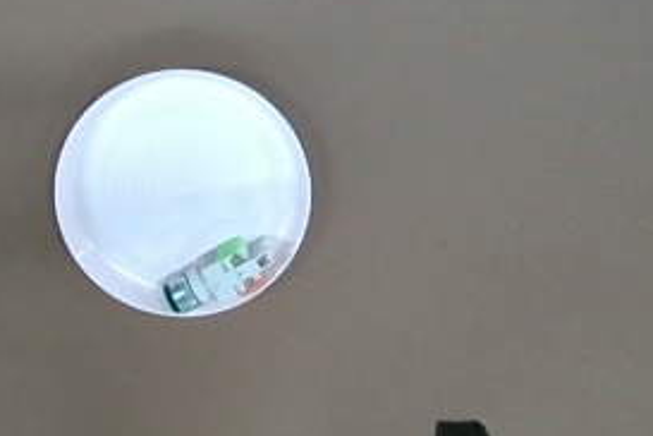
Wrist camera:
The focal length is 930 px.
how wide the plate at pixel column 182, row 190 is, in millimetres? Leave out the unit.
183
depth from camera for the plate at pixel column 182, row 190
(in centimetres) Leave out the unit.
67.9
